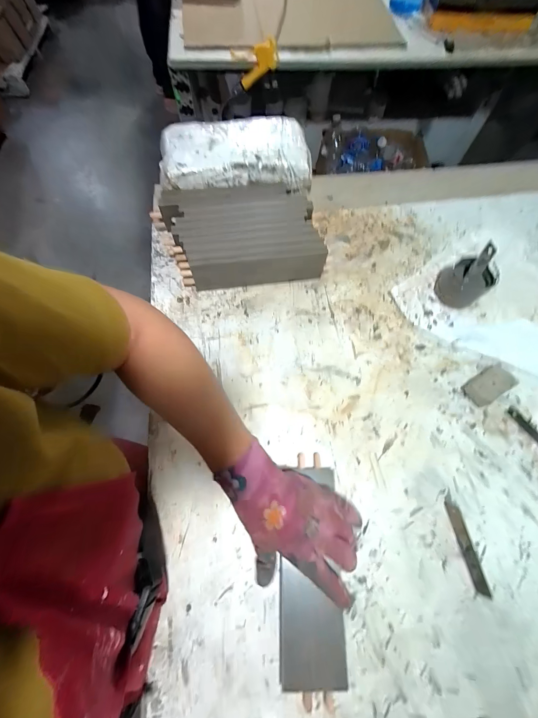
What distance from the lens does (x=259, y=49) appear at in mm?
775

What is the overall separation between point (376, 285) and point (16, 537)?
50.4 centimetres

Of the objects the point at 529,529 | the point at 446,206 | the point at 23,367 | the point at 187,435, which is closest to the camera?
the point at 23,367

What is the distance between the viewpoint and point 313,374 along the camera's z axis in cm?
42.8

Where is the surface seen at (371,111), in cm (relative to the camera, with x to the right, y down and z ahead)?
(45.2, -108.1, 124.7)

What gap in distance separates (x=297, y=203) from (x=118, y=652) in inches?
21.30

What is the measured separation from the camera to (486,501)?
1.212ft

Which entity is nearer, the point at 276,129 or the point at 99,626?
the point at 99,626

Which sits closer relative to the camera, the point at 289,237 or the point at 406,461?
the point at 406,461

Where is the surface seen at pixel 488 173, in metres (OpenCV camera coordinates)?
(0.456, -0.385, 0.589)

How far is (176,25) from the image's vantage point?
98.3 cm

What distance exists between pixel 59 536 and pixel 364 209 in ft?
2.03

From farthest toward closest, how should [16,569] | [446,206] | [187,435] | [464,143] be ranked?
[464,143] → [446,206] → [187,435] → [16,569]

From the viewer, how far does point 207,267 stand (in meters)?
0.43

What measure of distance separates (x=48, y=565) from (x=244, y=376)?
290 mm

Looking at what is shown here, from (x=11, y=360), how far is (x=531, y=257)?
2.345 ft

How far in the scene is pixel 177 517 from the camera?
35.4 centimetres

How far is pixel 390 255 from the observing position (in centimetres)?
50.7

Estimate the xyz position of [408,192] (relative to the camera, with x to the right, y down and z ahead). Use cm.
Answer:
(29.2, -34.7, 59.7)

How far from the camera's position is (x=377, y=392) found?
1.376 feet

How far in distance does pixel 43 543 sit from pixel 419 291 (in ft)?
1.74

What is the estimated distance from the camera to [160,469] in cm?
37.2

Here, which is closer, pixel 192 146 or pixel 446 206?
pixel 192 146
